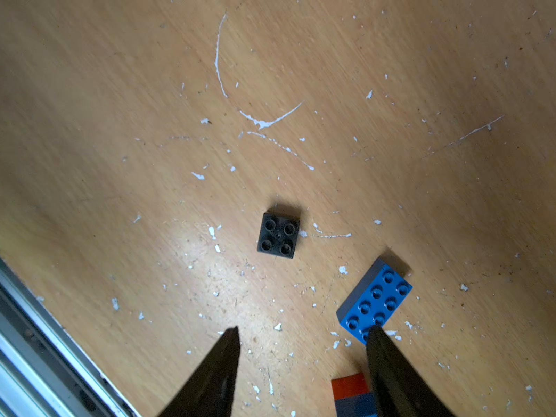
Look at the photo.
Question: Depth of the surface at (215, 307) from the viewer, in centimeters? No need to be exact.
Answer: 22 cm

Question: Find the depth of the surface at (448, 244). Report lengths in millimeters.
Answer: 205 mm

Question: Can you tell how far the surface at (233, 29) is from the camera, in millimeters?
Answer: 203 mm

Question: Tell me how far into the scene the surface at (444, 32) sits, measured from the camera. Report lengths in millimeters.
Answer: 191 mm

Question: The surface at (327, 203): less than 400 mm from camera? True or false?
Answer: true

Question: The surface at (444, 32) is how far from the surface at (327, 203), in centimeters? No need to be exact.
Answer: 17 cm

